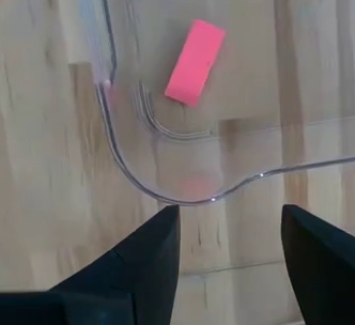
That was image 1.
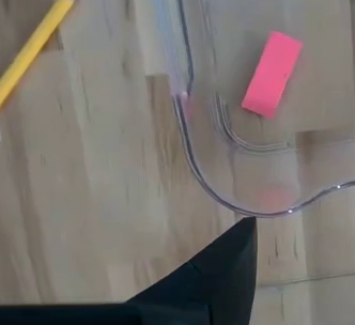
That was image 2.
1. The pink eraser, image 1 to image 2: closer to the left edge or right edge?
right edge
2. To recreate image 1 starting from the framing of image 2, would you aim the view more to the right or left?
right
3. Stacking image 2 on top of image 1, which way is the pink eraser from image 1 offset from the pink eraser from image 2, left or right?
left
